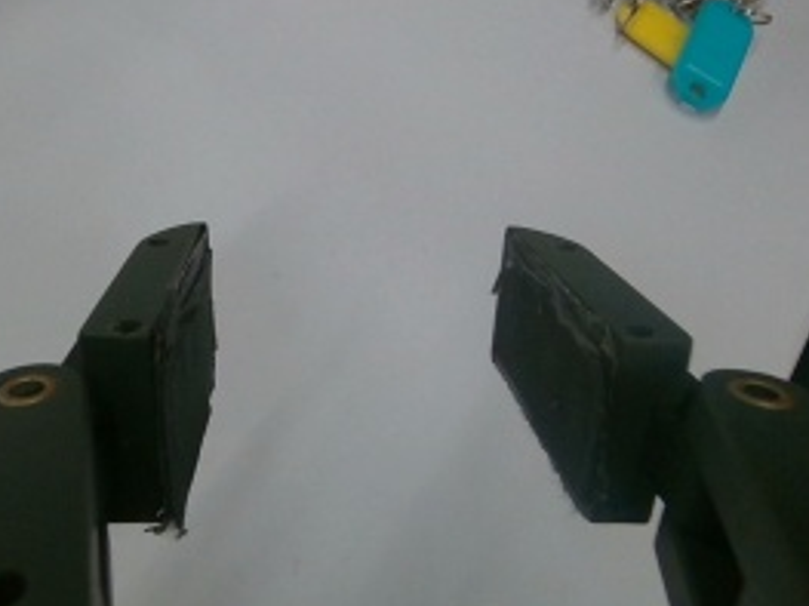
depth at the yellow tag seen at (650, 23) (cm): 23.7
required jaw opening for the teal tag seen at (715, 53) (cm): 2.0
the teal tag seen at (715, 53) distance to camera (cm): 23.0
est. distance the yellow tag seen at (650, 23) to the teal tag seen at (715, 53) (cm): 2.4
